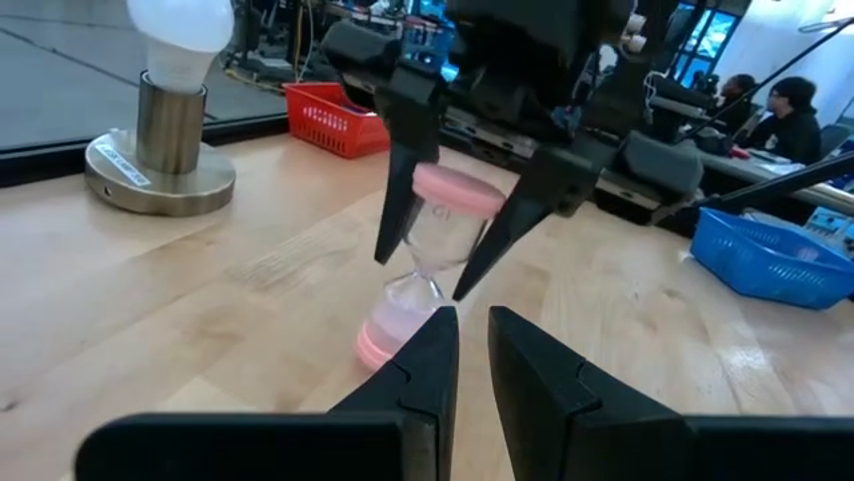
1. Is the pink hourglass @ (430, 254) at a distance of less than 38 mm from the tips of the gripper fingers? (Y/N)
N.
